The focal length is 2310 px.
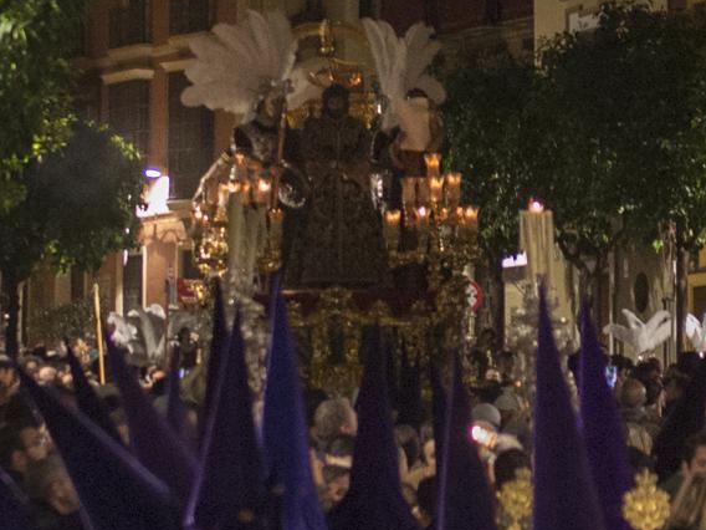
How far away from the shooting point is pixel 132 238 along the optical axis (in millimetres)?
35631

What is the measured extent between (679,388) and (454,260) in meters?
5.28

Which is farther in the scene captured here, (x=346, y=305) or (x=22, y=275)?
(x=22, y=275)

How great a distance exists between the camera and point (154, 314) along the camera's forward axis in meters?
29.9

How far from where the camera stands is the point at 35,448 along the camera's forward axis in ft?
31.8

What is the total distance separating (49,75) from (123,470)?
29.3 feet

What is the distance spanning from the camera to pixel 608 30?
30.1 metres

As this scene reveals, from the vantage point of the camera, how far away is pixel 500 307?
137 feet

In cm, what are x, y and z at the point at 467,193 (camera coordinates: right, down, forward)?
(165, -103, 3310)

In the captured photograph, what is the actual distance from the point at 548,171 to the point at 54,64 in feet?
57.6

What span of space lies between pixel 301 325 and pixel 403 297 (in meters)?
0.99

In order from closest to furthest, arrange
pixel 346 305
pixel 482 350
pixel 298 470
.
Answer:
1. pixel 298 470
2. pixel 346 305
3. pixel 482 350

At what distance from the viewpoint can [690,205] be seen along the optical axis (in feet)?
92.8

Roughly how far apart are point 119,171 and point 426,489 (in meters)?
26.9

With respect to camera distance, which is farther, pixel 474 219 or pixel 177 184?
pixel 177 184

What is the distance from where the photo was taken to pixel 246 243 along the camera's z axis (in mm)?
19418

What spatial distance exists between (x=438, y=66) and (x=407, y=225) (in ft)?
46.7

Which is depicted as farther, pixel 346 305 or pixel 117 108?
pixel 117 108

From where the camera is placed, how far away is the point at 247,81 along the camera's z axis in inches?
800

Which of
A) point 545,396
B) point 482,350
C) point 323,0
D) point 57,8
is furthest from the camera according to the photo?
point 323,0

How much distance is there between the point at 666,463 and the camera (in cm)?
960

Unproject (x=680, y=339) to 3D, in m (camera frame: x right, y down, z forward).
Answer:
(4.20, 0.95, 29.47)

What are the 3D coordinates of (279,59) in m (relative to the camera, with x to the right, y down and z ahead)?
(-0.65, -1.81, 20.41)
